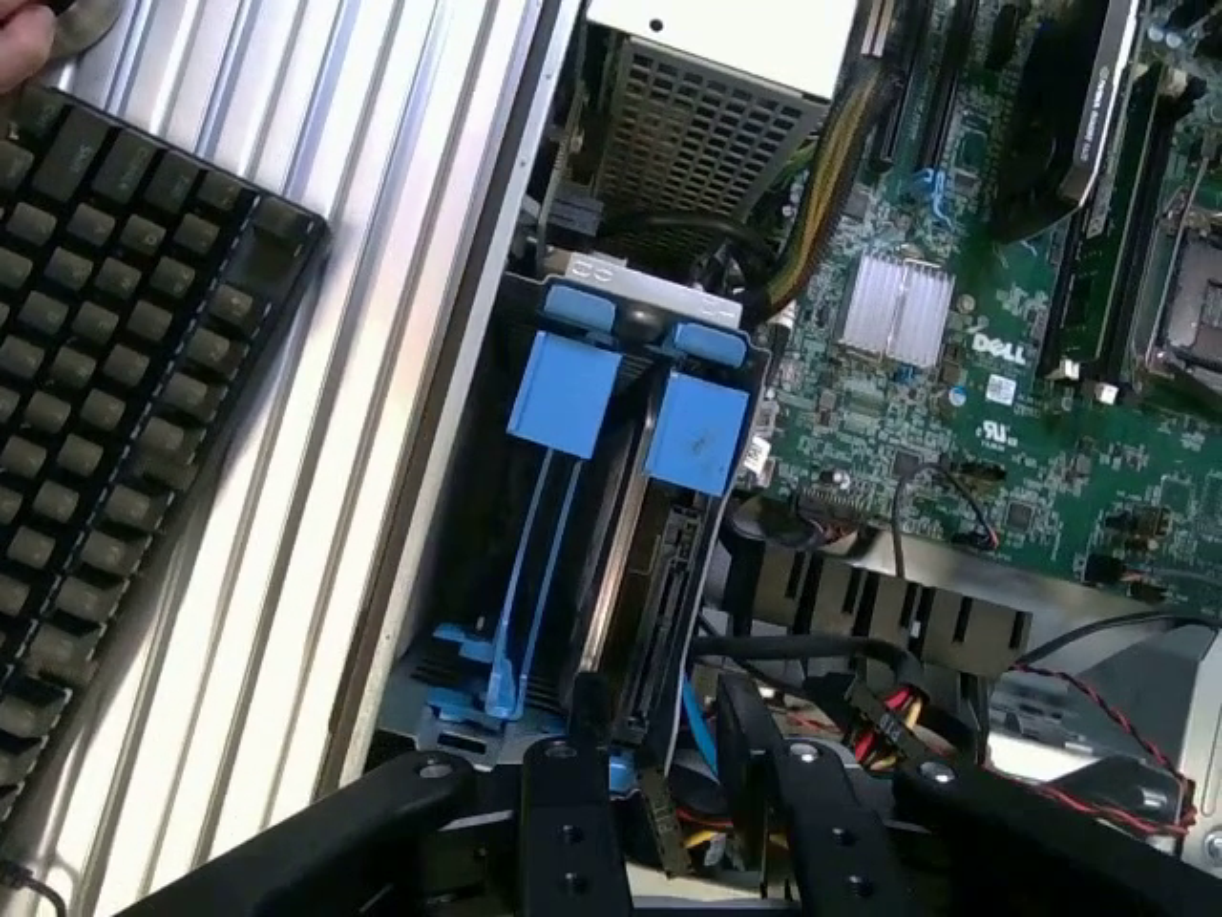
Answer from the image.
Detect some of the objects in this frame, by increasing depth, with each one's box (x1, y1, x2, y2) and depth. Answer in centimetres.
1. black keyboard: [0, 86, 327, 818], 29.4 cm
2. silver heatsink: [838, 256, 955, 369], 32.7 cm
3. green motherboard: [764, 0, 1222, 609], 34.3 cm

